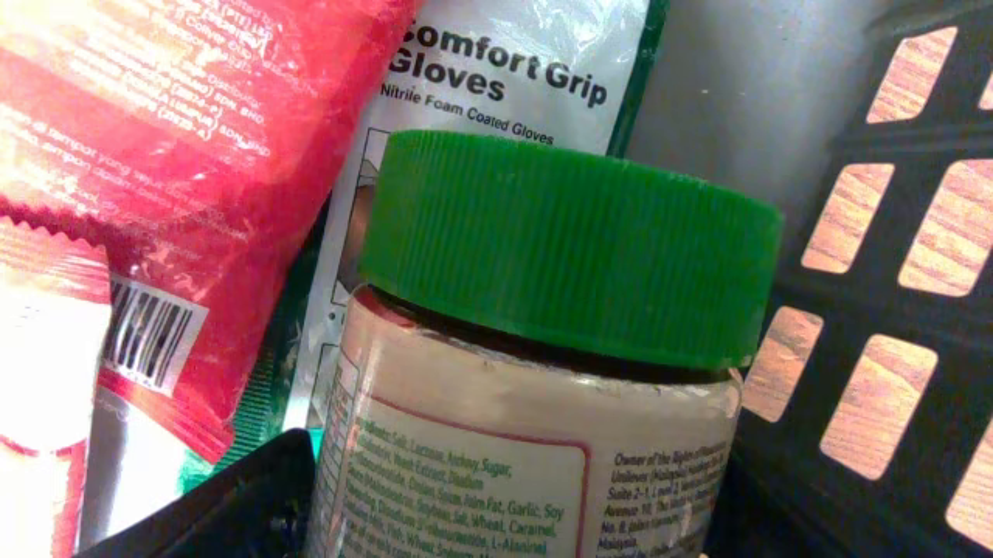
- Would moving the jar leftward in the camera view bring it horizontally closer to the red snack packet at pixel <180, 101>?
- Yes
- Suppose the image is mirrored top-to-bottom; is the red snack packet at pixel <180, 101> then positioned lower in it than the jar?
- Yes
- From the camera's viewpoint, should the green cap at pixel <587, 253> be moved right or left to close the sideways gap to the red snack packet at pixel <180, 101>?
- Left
